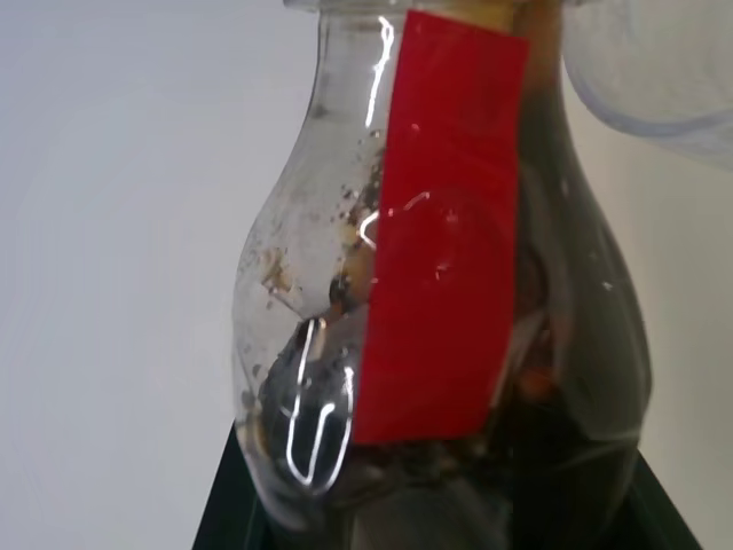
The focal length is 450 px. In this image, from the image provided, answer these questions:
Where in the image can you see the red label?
[441, 230]

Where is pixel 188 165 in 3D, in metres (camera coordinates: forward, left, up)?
(0.359, 0.142, 0.089)

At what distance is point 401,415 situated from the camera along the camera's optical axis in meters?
0.073

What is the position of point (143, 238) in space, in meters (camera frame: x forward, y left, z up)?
(0.359, 0.177, 0.031)

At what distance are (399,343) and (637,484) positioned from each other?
4.9cm

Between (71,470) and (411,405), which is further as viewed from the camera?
(71,470)

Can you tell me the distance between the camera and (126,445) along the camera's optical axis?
348mm

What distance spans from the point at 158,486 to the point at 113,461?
39mm

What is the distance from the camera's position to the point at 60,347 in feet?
1.146

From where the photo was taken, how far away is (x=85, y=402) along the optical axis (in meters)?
0.347

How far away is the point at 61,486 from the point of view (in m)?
0.345

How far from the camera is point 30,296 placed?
0.353 metres

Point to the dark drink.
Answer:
(572,390)

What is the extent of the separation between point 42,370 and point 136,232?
0.130 metres

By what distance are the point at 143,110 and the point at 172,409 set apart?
242 mm

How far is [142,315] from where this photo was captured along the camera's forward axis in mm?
355

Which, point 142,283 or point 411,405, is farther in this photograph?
point 142,283

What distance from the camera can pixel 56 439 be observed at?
0.346 metres
